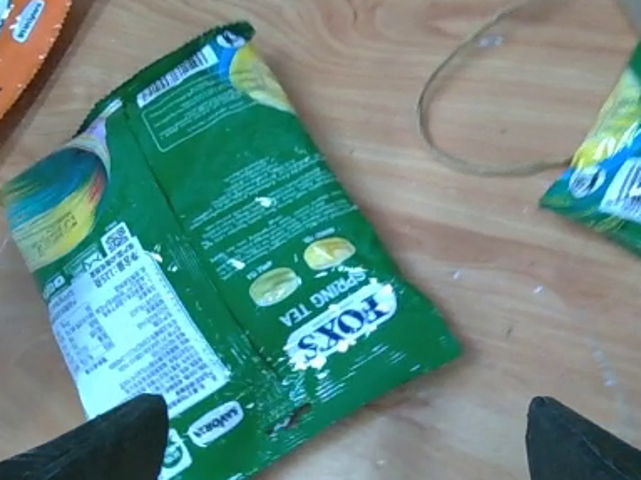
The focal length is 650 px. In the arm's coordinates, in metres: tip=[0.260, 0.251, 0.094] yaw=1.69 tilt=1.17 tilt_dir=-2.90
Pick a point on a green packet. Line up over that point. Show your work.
Green packet: pixel (215, 278)
Going straight down, the gripper lands at: (417, 451)
Offset right in the picture ≈ -0.068 m
Offset up in the picture ≈ 0.062 m
Picture right, in the arm's axes = (cos(yaw), sin(yaw)) = (cos(1.69), sin(1.69)) = (-0.119, 0.993)
Picture up, in the arm's axes = (-sin(yaw), cos(yaw)) = (-0.993, -0.119)
Move = offset right × picture right + offset up × picture up = -0.068 × (-0.119, 0.993) + 0.062 × (-0.993, -0.119) = (-0.053, -0.075) m
Target = tip + move = (0.260, 0.251) + (-0.053, -0.075) = (0.207, 0.176) m
Length of the move = √((-0.053)² + (-0.075)²) = 0.092 m
Already lined up (within 0.02 m)? 0.092 ≥ 0.02, so no
